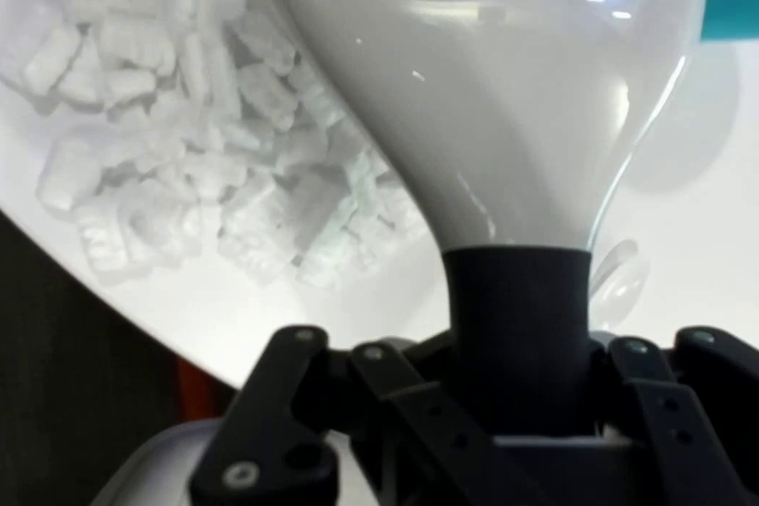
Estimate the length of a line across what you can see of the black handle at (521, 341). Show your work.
Physical span ~ 3.3 cm
Edge pixels: (456, 343), (590, 339)
Apparent span = sqrt((590 - 456)**2 + (343 - 339)**2) = 134 px
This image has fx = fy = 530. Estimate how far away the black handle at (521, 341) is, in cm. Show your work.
Distance from the camera = focal length * physical span / apparent span = 530 * 3.3 / 134 = 13.1 cm
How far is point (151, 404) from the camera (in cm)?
105.3
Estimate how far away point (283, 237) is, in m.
0.26
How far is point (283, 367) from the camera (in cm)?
11.6
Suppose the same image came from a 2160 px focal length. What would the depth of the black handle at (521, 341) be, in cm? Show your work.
Distance from the camera = focal length * physical span / apparent span = 2160 * 3.3 / 134 = 53.2 cm
